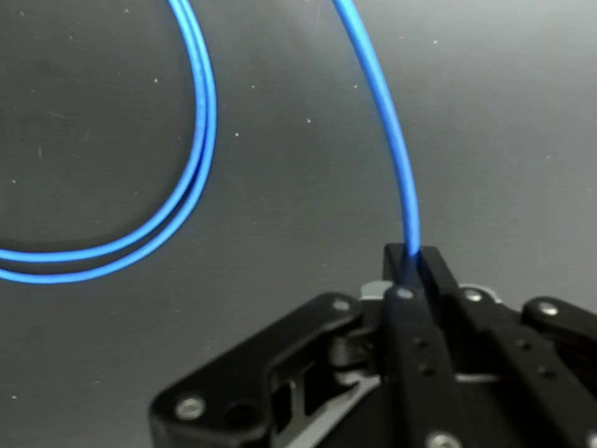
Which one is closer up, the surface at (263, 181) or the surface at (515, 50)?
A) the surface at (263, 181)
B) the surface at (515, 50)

B

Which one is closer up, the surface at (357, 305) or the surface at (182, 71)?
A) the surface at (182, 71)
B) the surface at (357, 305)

B

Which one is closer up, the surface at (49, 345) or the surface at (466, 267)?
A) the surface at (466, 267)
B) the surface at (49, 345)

A

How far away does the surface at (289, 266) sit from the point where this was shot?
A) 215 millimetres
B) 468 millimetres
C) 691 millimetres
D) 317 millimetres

D

